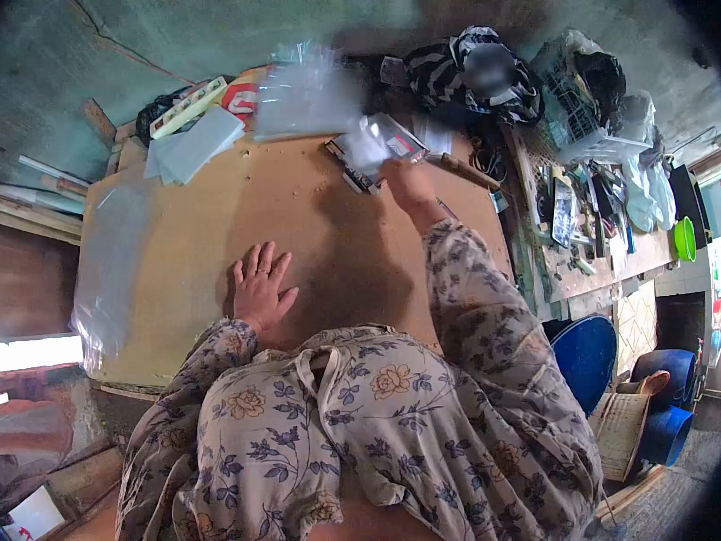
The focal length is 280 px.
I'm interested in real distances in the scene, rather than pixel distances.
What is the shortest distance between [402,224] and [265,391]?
0.40m

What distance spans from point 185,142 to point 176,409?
56.4cm

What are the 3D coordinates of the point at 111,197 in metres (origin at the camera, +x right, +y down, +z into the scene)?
(-0.607, -0.183, 0.461)

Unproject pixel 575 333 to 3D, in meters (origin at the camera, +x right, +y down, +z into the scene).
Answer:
(0.963, 0.276, 0.934)

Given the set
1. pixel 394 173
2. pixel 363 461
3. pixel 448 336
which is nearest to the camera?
pixel 363 461

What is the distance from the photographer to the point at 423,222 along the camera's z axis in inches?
17.03

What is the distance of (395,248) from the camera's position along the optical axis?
51.1cm

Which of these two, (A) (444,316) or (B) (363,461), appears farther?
(A) (444,316)

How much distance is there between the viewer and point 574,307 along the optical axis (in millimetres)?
544

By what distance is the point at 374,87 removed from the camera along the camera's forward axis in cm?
56.8

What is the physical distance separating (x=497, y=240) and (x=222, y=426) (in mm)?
565

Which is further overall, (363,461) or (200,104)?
(200,104)

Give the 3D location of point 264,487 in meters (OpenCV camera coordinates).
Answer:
(-0.061, 0.149, 0.138)

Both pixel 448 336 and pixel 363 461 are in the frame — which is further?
pixel 448 336

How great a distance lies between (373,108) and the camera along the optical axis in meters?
0.57

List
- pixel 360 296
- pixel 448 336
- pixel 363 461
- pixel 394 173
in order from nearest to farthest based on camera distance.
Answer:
pixel 363 461, pixel 448 336, pixel 394 173, pixel 360 296

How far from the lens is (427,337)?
48.8cm

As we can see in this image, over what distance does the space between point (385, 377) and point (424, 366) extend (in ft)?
0.13

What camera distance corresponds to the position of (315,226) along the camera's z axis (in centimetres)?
51.1

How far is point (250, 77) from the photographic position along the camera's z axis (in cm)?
50.8

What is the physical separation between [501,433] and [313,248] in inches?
16.82

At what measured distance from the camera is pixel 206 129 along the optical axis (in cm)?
50.6

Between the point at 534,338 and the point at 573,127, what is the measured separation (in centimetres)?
60.4
